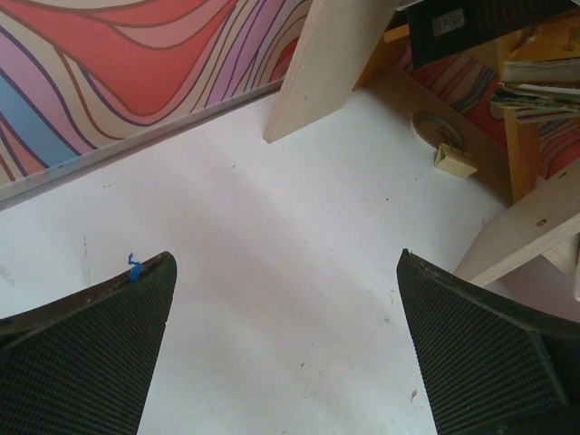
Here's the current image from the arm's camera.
If we only count the gripper's forward direction, how far is the wooden leg at (545,219) from the fingertips? Tell me briefly. -> Approx. 0.095 m.
Compute the lateral displacement of the wooden leg at (545,219) from the center of the fingertips. Tell me briefly. -> Around 0.204 m right.
